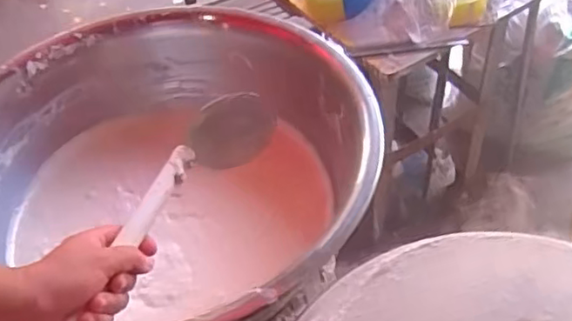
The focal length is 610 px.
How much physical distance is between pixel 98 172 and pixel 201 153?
349mm

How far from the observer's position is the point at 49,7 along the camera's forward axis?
2.532 metres

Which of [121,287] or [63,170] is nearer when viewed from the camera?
[121,287]

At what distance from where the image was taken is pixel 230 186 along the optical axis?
3.013 ft

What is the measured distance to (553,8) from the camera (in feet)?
4.488

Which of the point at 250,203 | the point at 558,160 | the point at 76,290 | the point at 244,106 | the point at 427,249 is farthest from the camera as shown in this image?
the point at 558,160

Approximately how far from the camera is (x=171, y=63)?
989mm

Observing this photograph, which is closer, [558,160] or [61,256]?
[61,256]

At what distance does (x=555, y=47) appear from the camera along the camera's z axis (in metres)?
1.356

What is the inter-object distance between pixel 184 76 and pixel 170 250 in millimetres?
316

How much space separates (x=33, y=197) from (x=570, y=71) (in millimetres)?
1175

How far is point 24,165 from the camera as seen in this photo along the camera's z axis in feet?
3.000

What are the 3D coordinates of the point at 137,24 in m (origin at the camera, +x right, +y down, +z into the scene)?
(-0.230, -0.211, 0.953)

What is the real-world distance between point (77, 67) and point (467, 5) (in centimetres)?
67.5

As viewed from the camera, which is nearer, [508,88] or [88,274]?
[88,274]

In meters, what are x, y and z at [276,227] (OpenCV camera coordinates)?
(-0.013, 0.094, 0.860)

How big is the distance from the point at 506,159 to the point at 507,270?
4.036 feet

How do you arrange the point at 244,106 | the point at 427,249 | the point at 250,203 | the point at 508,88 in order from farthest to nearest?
the point at 508,88
the point at 250,203
the point at 244,106
the point at 427,249

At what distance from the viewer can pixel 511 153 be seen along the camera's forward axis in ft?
5.350

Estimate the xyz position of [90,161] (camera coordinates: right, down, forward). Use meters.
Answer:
(-0.300, 0.001, 0.950)

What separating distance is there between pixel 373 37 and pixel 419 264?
2.231 ft

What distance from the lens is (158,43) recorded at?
0.971m

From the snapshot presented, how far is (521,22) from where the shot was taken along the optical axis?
4.442 feet
